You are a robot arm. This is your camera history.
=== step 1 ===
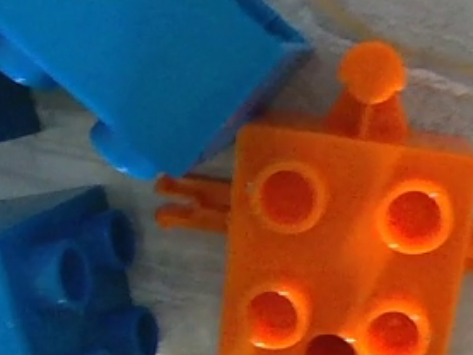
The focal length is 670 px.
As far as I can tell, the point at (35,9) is 0.08 m from the camera.
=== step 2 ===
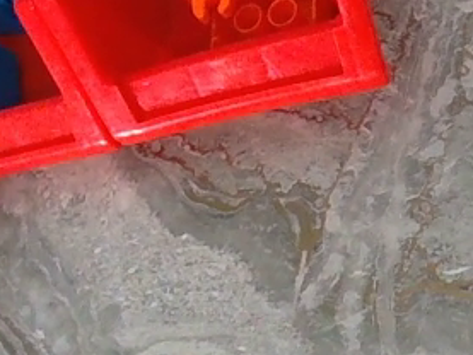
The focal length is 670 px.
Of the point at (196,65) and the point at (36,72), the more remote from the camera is the point at (36,72).
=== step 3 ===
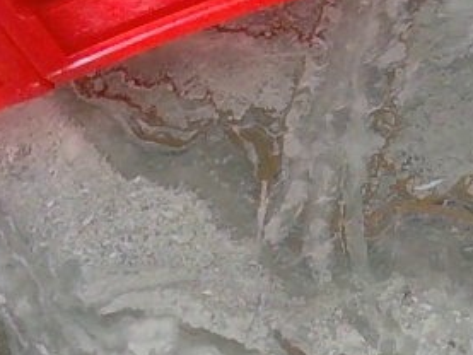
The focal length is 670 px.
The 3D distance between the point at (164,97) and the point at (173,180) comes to 0.04 m.
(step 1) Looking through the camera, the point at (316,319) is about 0.09 m away.
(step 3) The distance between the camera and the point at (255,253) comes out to 0.25 m.
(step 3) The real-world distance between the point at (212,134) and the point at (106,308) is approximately 0.08 m.
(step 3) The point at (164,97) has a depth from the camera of 0.29 m.
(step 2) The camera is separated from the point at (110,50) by 0.28 m.
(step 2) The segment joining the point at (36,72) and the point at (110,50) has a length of 0.10 m.
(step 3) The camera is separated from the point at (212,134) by 0.27 m.
